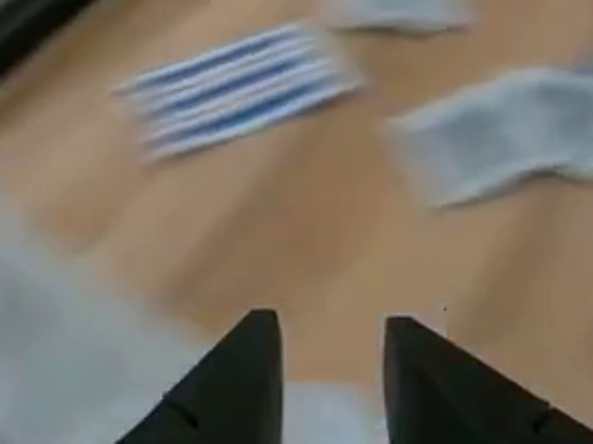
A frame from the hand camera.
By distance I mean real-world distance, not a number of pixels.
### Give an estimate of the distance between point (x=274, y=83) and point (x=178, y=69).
Around 4.4 cm

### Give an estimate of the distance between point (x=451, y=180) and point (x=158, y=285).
Around 12.2 cm

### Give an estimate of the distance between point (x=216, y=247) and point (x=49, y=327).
Around 6.6 cm

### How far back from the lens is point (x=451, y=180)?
Around 28.8 cm

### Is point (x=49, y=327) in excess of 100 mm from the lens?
Yes

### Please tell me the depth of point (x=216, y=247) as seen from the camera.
Around 27.3 cm

